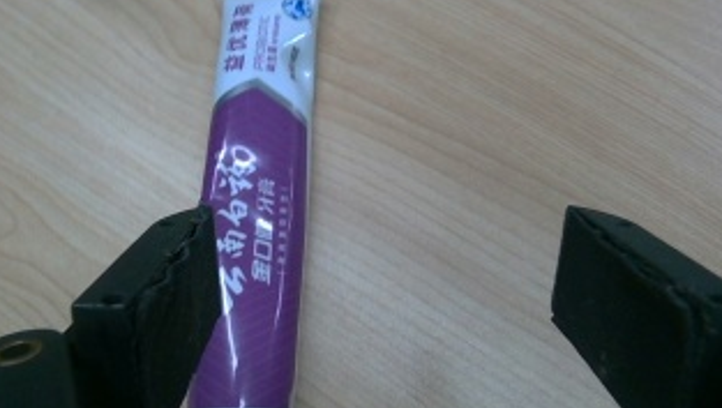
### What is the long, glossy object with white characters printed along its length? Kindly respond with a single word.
Tube

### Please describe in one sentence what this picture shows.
A shiny purple and white tube with printed Chinese characters lies on a light wood-grain surface between two black gripper fingers.

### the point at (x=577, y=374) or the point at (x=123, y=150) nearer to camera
The point at (x=577, y=374) is closest.

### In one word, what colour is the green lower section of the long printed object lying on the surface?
Purple

